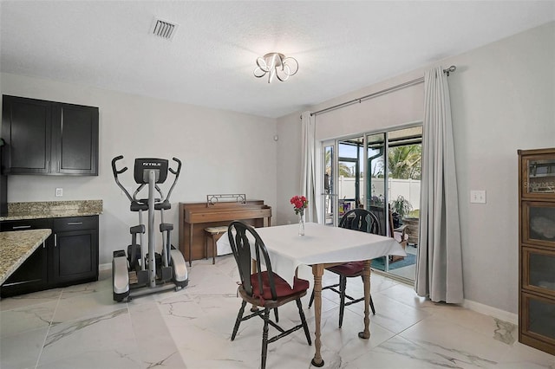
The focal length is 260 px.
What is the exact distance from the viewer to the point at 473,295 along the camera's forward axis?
268 centimetres

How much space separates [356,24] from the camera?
231cm

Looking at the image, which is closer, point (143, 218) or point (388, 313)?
point (388, 313)

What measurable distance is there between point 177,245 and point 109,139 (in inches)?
77.3

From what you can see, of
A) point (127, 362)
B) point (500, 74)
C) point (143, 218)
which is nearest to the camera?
point (127, 362)

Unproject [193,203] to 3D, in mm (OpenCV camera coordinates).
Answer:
(-1425, 332, 4508)

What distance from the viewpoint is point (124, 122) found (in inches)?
159

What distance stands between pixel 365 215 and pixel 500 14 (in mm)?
2065

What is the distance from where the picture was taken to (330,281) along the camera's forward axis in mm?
3473

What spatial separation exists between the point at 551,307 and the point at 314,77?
318 cm

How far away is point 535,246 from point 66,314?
417 cm

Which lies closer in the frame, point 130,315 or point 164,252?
point 130,315

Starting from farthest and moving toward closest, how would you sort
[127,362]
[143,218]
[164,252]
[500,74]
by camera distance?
[143,218], [164,252], [500,74], [127,362]

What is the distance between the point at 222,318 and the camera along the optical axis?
2504 mm

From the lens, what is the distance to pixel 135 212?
4.15 meters

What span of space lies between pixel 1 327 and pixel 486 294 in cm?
448

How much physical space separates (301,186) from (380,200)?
1426mm

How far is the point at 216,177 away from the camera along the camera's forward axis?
4875 millimetres

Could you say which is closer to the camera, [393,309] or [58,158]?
[393,309]

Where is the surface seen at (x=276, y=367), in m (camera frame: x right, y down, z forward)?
(-0.01, 1.27, 1.83)

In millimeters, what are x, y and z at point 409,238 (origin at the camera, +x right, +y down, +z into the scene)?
(1862, 763, 3727)

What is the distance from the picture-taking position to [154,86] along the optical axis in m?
3.77

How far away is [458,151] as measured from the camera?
9.16 ft
